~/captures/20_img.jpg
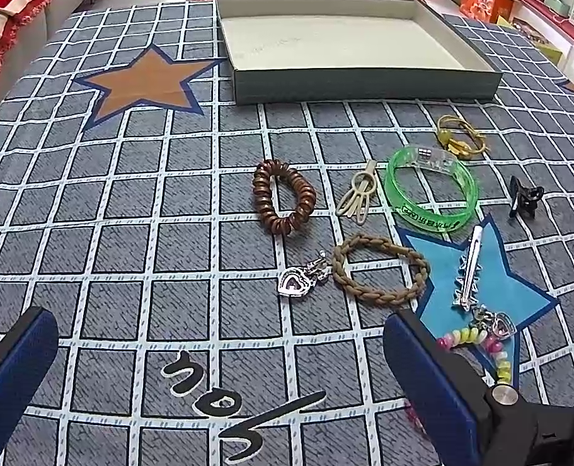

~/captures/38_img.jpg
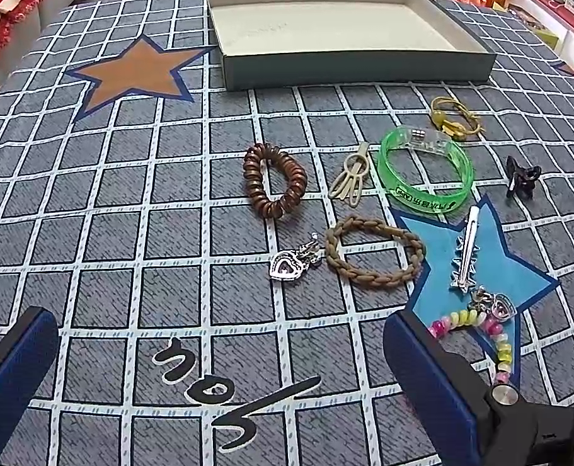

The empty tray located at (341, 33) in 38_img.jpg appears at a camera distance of 0.388 metres.
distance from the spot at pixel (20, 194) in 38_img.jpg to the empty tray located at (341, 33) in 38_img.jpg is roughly 0.358 metres
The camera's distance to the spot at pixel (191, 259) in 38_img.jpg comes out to 0.219 metres.
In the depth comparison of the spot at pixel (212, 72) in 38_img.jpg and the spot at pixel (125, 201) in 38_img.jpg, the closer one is the spot at pixel (125, 201) in 38_img.jpg.
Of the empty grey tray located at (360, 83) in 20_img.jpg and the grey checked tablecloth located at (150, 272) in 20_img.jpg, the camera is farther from the empty grey tray.
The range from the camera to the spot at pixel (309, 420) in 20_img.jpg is 0.179 metres.
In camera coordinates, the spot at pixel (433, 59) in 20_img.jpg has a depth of 0.409 metres.
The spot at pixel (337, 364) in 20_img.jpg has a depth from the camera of 0.198 metres.
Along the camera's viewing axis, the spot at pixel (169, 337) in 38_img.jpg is 0.191 metres out.
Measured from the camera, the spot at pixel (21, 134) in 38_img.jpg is 0.276 metres away.
